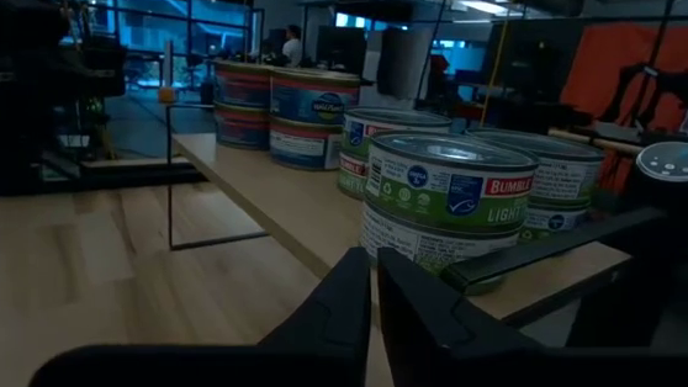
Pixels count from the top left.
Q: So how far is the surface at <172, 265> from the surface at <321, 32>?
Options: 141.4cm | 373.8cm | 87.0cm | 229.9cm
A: 373.8cm
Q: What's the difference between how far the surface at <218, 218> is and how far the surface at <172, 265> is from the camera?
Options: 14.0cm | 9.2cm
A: 14.0cm
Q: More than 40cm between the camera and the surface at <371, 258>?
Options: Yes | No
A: No
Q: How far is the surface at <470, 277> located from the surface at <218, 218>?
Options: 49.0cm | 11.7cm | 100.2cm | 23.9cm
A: 49.0cm
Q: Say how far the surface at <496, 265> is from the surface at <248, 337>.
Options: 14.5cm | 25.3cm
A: 25.3cm
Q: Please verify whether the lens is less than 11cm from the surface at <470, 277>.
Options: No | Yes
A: No
